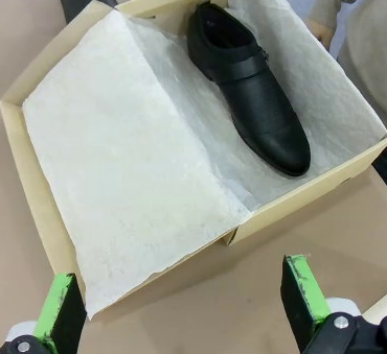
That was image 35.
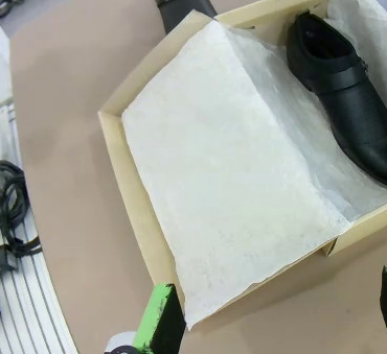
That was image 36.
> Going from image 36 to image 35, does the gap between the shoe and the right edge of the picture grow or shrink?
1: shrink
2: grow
2
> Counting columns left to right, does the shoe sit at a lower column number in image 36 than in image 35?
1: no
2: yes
1
